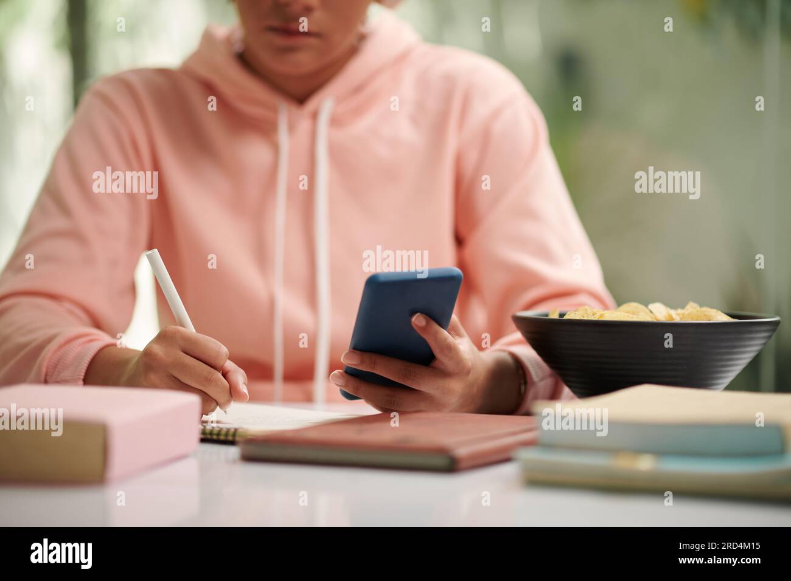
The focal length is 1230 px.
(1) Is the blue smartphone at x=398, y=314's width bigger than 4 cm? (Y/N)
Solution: Y.
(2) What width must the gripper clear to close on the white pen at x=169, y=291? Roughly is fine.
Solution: 1 cm.
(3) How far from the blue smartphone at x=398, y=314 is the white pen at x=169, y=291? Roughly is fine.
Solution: 19 cm.
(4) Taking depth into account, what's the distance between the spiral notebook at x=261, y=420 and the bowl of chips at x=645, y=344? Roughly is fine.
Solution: 31 cm.
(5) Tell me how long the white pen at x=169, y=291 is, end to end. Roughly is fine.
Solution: 14 cm.
